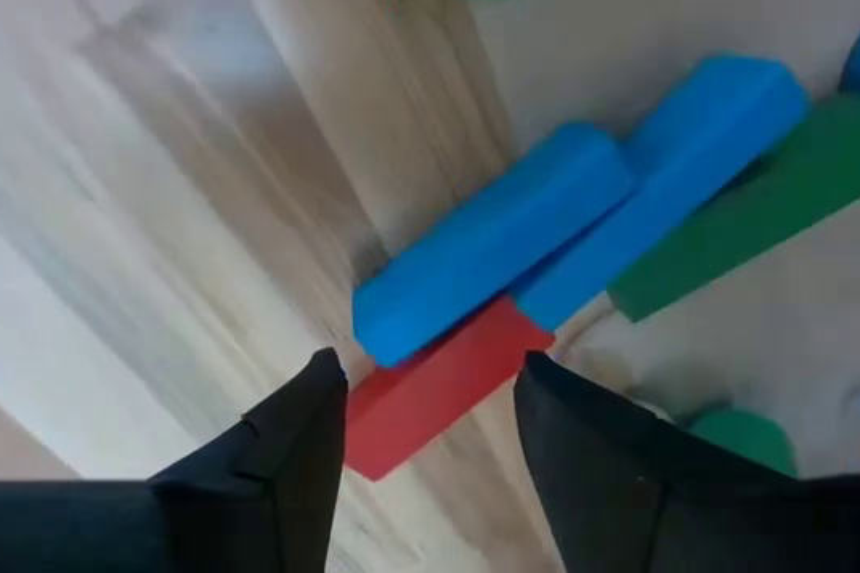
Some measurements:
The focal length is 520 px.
(1) To push the green bar at (827,169) off the nearer of the photo's left and right edges, which side of it do I poke, left or right?
Solution: left
(2) Suppose you tipped the photo onto its side so its top edge faced right. Which of the red block at (409,402) or the green bar at (827,169) would sit nearer the left edge?
Solution: the red block
(3) If a box is put right beside the red block at (409,402) on its right-hand side in the picture, is it horizontally closer to the green bar at (827,169) than the red block at (409,402) is?
Solution: yes
